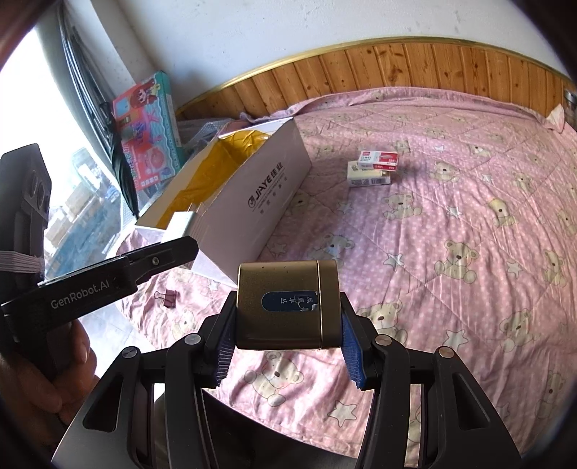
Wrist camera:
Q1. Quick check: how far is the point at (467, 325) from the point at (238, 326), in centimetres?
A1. Approx. 23.4 centimetres

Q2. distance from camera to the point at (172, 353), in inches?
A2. Approx. 2.6 inches

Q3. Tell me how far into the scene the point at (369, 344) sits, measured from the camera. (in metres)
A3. Approx. 0.074 metres

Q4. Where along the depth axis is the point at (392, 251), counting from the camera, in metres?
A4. Approx. 0.266 metres

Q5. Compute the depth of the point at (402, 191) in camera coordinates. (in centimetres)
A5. Approx. 32.6 centimetres

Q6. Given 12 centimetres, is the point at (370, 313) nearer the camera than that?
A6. No

